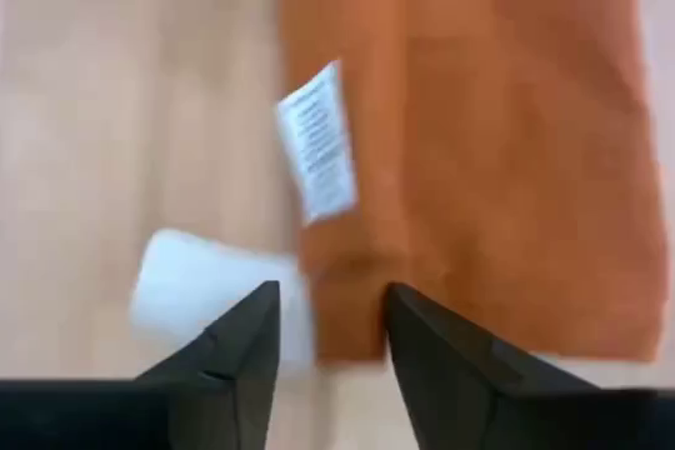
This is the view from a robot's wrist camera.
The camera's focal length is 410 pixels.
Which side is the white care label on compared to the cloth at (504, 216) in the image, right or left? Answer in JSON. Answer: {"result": "left"}
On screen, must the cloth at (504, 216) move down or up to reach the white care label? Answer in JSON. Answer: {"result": "up"}
